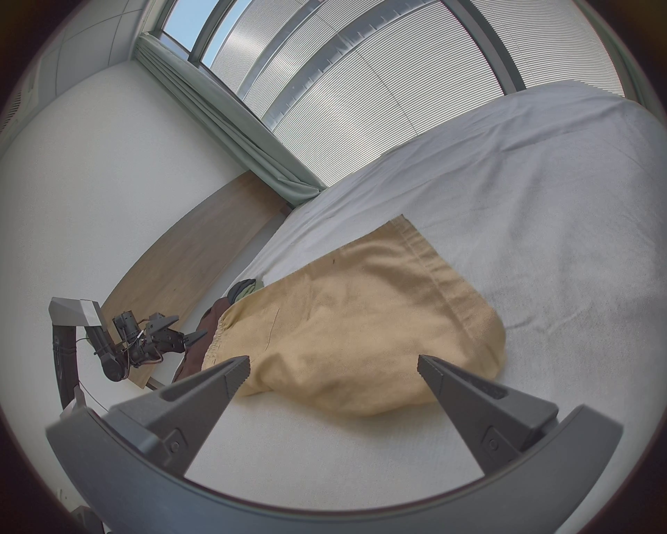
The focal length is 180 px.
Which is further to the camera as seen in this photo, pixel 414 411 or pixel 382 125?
pixel 382 125

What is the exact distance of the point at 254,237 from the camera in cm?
111.7

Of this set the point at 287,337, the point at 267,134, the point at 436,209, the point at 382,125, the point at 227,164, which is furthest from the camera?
the point at 227,164

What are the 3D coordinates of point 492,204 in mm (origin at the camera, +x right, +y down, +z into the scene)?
(192, -76, 164)

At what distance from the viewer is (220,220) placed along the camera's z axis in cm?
98.1

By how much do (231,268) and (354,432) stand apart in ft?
3.502

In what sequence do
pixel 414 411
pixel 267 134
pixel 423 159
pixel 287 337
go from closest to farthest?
pixel 414 411
pixel 287 337
pixel 423 159
pixel 267 134

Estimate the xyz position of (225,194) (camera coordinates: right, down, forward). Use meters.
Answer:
(-0.706, -0.483, 1.031)

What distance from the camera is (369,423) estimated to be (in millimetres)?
108

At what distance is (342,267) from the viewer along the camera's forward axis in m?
0.283

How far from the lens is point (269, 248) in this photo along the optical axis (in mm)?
891

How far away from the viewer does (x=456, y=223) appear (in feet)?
0.624

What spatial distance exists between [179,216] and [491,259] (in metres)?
1.288

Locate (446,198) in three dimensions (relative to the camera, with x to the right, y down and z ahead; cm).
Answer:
(17.3, -10.4, 23.5)

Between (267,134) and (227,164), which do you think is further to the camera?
(227,164)

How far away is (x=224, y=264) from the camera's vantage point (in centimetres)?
95.0

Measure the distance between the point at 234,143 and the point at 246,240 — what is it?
2.316 feet

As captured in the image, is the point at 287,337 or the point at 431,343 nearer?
the point at 431,343

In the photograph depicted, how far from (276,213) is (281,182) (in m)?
0.229

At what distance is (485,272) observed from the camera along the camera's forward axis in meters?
0.126

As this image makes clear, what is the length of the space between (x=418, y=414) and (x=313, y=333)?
12.6 cm

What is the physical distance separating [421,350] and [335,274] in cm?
19.0

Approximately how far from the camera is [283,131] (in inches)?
38.94
